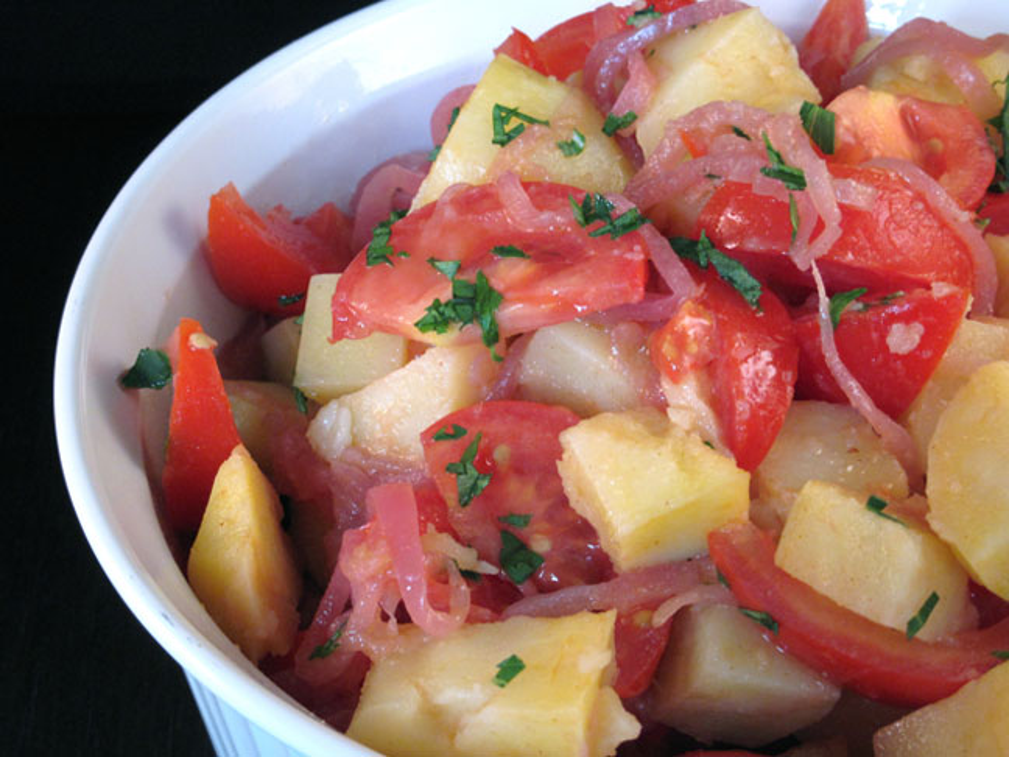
Q1. I want to know how far the potato chunk located at column 246, row 561 is from the green herb garnish located at column 720, row 265.
A1. About 0.092 m.

Q2. What's the distance from my viewpoint to the potato chunk located at column 246, row 561?
A2. About 0.259 m.

Q3. please estimate depth for the red tomato slice located at column 471, row 243
A3. About 0.273 m.

Q4. How far into the scene is the green herb garnish located at column 720, row 265, counting from the camera?
A4. About 0.267 m.

Q5. For this image, determine the depth of the chopped parsley located at column 466, row 309.
A5. About 0.267 m.

